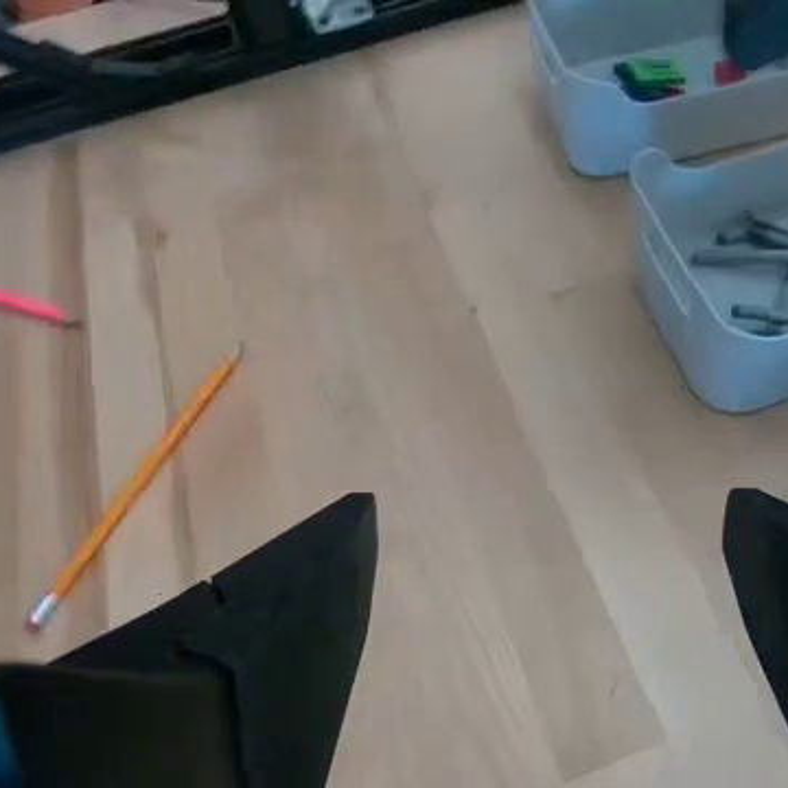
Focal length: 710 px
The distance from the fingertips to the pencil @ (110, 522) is 345 mm.
